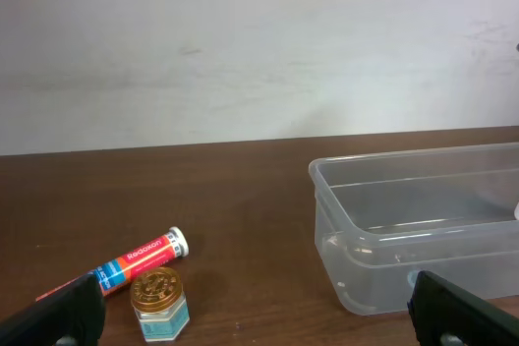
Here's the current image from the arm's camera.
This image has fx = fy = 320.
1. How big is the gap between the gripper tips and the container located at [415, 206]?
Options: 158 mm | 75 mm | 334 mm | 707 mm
334 mm
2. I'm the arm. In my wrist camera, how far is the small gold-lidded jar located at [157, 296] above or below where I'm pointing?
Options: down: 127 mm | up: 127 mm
down: 127 mm
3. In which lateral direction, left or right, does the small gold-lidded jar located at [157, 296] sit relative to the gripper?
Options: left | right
left
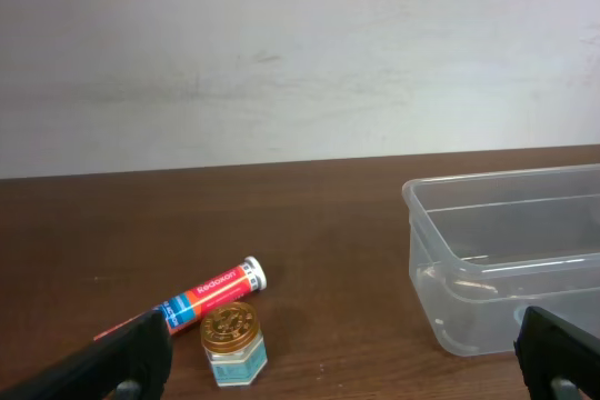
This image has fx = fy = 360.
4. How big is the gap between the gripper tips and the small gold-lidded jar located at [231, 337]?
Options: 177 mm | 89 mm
177 mm
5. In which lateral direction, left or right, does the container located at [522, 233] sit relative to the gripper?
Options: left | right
right
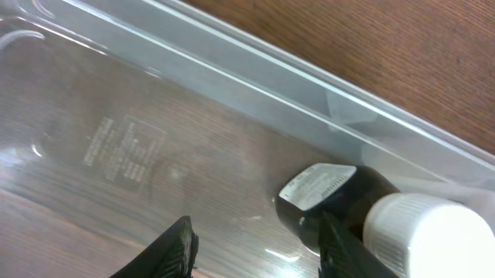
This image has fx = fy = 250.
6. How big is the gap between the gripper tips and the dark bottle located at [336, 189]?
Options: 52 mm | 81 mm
52 mm
